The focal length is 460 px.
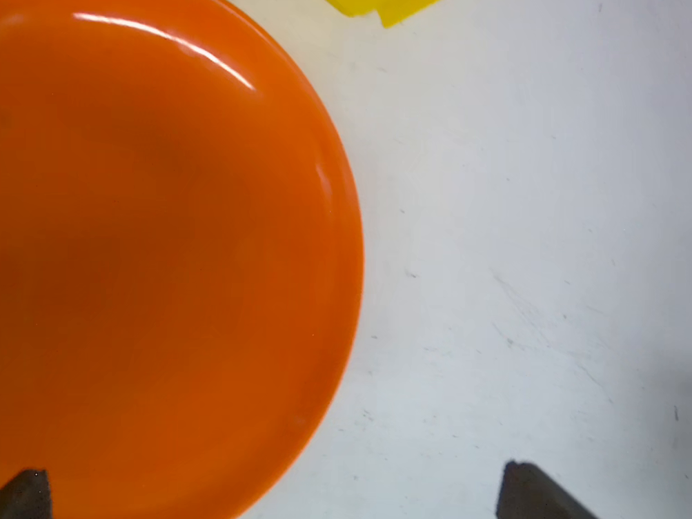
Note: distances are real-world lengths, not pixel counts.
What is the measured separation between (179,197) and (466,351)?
5.92 inches

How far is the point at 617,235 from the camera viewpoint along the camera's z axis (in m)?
0.332

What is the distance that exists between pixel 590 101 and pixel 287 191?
245 mm

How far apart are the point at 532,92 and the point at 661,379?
216 mm

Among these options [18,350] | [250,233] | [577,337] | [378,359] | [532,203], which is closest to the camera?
[18,350]

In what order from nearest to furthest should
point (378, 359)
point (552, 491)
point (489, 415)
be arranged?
1. point (552, 491)
2. point (378, 359)
3. point (489, 415)

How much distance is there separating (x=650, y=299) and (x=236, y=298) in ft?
1.041

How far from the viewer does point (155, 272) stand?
0.446ft

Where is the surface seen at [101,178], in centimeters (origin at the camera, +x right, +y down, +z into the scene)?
(-7.2, -2.2, 12.6)

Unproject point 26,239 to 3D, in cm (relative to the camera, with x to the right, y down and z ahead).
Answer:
(-8.6, -0.5, 11.3)

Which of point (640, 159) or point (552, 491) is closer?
point (552, 491)

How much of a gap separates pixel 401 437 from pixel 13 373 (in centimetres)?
14.6

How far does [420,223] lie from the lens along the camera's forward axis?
0.701 ft

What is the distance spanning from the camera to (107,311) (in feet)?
0.416

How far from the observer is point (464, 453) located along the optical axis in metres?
0.226

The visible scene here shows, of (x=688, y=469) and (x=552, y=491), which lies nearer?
(x=552, y=491)

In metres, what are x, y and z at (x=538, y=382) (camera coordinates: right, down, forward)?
(0.098, 0.059, 0.266)

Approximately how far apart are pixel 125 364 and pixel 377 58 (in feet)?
0.499

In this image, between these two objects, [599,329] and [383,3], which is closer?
[383,3]

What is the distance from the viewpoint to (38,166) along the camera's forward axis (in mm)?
115

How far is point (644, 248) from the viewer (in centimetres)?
35.8

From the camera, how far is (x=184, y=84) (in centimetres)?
13.9

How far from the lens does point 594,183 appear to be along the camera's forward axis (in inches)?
12.42
